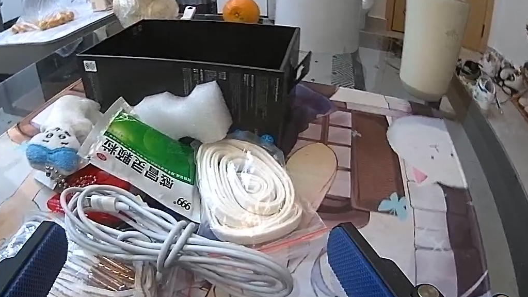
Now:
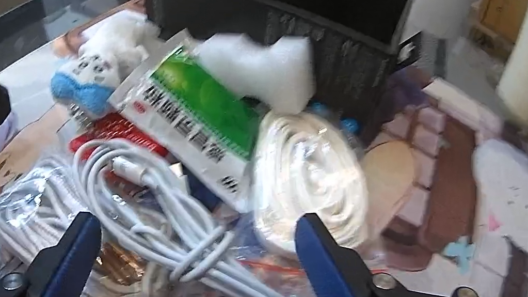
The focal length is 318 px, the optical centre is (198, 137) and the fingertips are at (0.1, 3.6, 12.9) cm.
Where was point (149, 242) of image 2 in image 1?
[132, 243]
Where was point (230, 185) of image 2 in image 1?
[184, 204]
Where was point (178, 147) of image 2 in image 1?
[137, 182]
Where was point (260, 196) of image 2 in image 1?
[209, 203]
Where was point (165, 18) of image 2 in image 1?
[102, 94]
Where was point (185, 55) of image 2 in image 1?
[126, 115]
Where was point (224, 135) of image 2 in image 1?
[170, 168]
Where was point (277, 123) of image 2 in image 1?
[208, 151]
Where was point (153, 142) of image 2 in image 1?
[117, 182]
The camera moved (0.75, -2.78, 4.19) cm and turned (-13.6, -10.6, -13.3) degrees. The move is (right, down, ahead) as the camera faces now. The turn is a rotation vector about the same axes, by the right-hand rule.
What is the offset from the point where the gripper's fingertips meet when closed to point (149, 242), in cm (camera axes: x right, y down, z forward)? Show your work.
In image 1: (132, 243)
Lens distortion: small
Corrected for the turn = (132, 243) rotated by (13.6, 10.6, 13.3) degrees = (180, 153)
Parallax in y = 153 − 242 = -89 px
Pixels from centre = 153 − 137 = 16 px
Depth = (focal length × move down − pixels from centre × move ahead) / parallax = (318 × (-2.78) − 16 × 4.19) / (-89) = (-884.04 − 67.04) / (-89) = -951.08 / (-89) = 10.7 cm
Right of the camera ≈ -1.7 cm
Down from the camera ≈ 3.7 cm
From the fingertips = (right, down, depth) − fingertips = (-1.7, 3.7, 10.7) − (0.1, 3.6, 12.9) = (-1.8, 0.1, -2.2) cm
Would the fingertips close on that exact spot? yes
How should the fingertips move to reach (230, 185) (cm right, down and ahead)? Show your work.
In image 1: (184, 204)
Lens distortion: small
Corrected for the turn = (184, 204) rotated by (13.6, 10.6, 13.3) degrees = (236, 130)
Parallax in y = 130 − 185 = -55 px
Pixels from centre = 130 − 137 = -7 px
Depth = (focal length × move down − pixels from centre × move ahead) / parallax = (318 × (-2.78) − (-7) × 4.19) / (-55) = (-884.04 − (-29.33)) / (-55) = -854.71 / (-55) = 15.5 cm
Right of the camera = (x − centre x) × depth / focal length = (230 − 198) × 15.5 / 318 = 1.6 cm
Down from the camera = (y − centre y) × depth / focal length = (185 − 137) × 15.5 / 318 = 2.3 cm
From the fingertips = (right, down, depth) − fingertips = (1.6, 2.3, 15.5) − (0.1, 3.6, 12.9) = (1.5, -1.3, 2.6) cm
Would the fingertips close on that exact spot? no
